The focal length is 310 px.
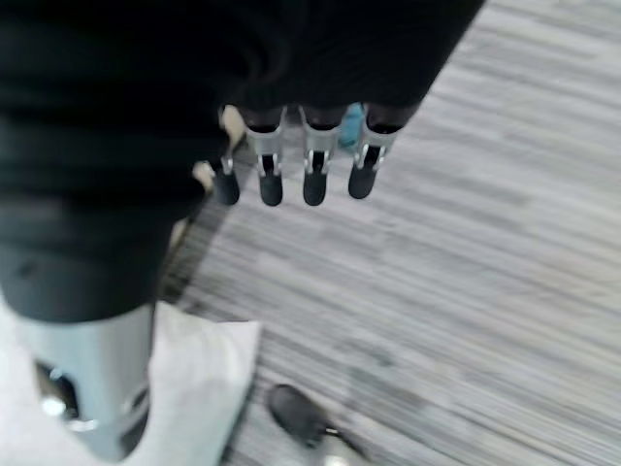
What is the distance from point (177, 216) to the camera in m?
0.066

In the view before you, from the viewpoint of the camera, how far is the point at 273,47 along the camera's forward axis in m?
0.061

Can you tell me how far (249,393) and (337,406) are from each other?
141 mm

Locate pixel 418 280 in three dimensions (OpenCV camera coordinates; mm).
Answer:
(224, 59, 559)

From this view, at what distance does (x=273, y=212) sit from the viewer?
24.86 inches

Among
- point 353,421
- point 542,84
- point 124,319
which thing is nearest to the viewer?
point 124,319

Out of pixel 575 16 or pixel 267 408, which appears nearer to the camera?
pixel 267 408

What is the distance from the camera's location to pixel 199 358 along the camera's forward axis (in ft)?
1.309

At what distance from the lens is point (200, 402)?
38.6 centimetres

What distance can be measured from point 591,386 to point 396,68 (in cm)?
65.9

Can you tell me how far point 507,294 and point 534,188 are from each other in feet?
0.780

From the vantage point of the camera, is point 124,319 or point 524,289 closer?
point 124,319

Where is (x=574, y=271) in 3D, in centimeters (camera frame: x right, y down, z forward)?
(50.0, 4.2, 54.9)

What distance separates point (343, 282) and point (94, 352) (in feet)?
1.700

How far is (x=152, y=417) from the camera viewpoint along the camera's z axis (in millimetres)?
341

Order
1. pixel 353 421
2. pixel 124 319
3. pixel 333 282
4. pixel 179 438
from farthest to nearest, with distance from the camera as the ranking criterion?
pixel 333 282
pixel 353 421
pixel 179 438
pixel 124 319

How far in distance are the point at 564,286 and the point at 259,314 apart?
541mm

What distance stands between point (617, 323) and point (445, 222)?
1.055 feet

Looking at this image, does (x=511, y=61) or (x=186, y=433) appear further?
(x=511, y=61)

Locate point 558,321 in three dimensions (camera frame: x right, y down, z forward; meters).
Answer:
(0.445, 0.125, 0.519)

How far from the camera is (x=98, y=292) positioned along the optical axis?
0.062 m

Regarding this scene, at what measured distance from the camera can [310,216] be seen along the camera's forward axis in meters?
0.622

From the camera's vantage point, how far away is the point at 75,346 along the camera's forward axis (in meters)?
0.063
